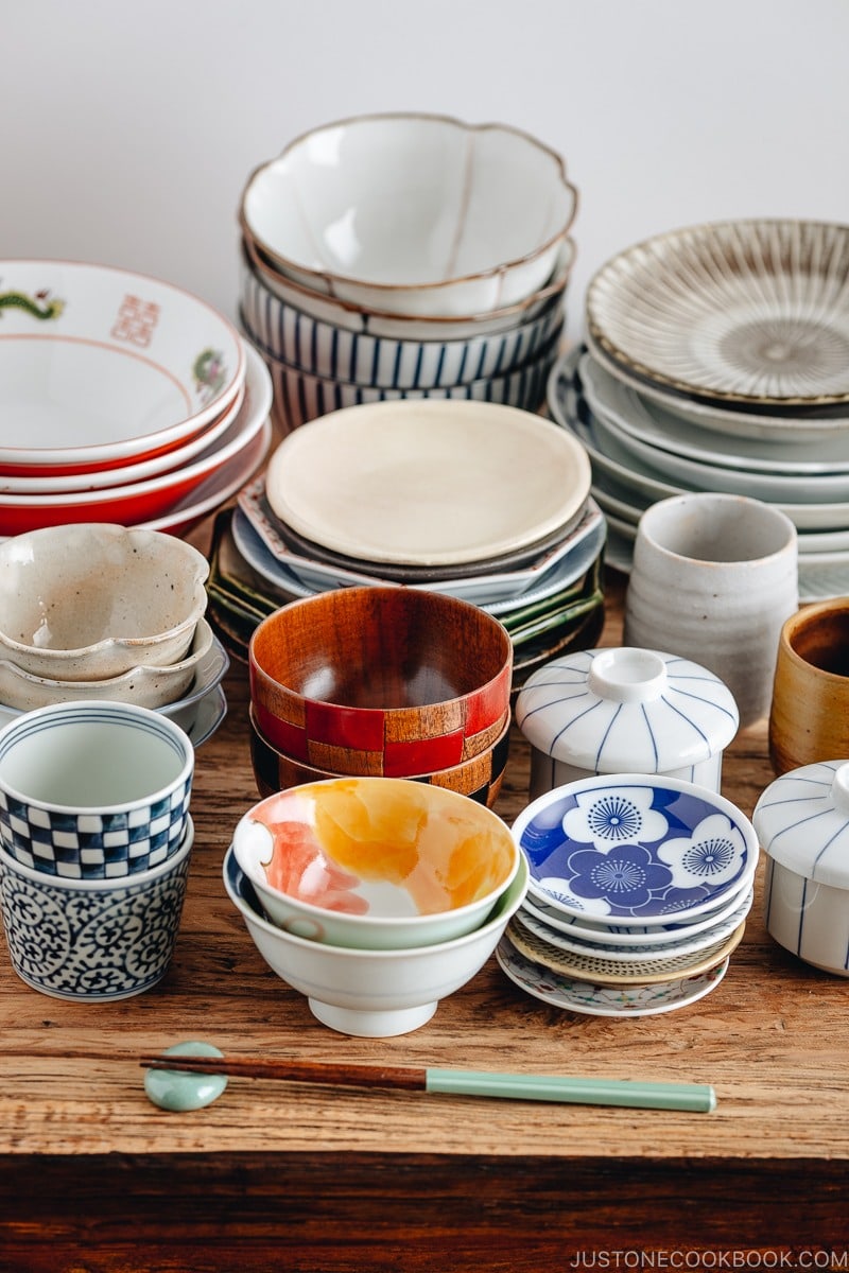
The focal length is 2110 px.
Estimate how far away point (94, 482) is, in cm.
94.5
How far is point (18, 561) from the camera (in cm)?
91.3
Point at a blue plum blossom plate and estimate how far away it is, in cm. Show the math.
Location: (636, 848)
Edges: (516, 840), (755, 853)
Size in the image = √((755 − 516)² + (853 − 840)²) = 239 px
True size ≈ 9.6 cm
Distance = focal length × true size ÷ size in the image = 2110 × 9.6 ÷ 239 = 84.8 cm
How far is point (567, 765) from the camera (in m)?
0.874
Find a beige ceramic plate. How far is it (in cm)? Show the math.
Location: (427, 482)
Edges: (266, 484), (589, 476)
Size in the image = √((589 − 266)² + (484 − 476)²) = 323 px
True size ≈ 15.3 cm
Distance = focal length × true size ÷ size in the image = 2110 × 15.3 ÷ 323 = 99.9 cm
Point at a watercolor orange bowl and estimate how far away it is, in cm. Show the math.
Location: (376, 861)
Edges: (234, 849), (516, 870)
Size in the image = √((516 − 234)² + (870 − 849)²) = 283 px
True size ≈ 11.0 cm
Distance = focal length × true size ÷ size in the image = 2110 × 11.0 ÷ 283 = 82.0 cm
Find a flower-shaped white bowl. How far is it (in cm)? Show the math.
Location: (414, 212)
Edges: (241, 208), (572, 218)
Size in the image = √((572 − 241)² + (218 − 208)²) = 331 px
True size ≈ 18.3 cm
Distance = focal length × true size ÷ size in the image = 2110 × 18.3 ÷ 331 = 116.7 cm
